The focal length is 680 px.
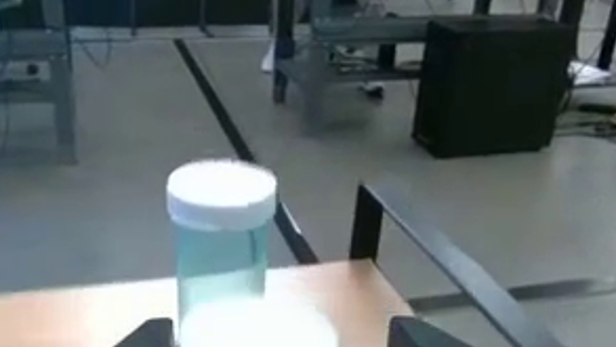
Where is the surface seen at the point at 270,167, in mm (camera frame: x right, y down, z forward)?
(-169, -23, 2948)

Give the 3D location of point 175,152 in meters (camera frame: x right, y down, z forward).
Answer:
(-0.596, -0.091, 3.021)

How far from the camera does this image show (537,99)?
3.212 metres

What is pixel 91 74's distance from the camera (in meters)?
4.037

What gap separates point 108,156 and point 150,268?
0.955 m

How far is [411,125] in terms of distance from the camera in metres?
3.581

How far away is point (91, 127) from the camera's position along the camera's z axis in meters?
3.227

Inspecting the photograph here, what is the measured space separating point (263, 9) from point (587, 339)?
11.475ft

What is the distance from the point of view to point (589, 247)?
250.9 centimetres

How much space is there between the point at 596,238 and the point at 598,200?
360mm

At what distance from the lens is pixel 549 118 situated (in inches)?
128.97

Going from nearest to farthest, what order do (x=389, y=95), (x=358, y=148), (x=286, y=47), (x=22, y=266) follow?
(x=22, y=266) → (x=358, y=148) → (x=286, y=47) → (x=389, y=95)

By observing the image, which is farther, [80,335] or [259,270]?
[80,335]

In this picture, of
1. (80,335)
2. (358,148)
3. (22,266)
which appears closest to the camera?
(80,335)

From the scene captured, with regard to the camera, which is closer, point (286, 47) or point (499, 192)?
point (499, 192)

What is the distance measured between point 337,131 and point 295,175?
59.3 cm

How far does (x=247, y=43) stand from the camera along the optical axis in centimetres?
500.8

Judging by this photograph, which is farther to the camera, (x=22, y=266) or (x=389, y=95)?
(x=389, y=95)

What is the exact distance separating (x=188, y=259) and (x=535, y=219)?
2.666 meters

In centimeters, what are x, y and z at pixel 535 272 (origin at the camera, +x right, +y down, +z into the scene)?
(73.4, 32.8, 230.7)

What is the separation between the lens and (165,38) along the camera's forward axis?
489.1 centimetres

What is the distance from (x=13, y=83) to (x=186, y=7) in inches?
75.82

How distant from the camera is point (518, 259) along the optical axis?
2373 mm
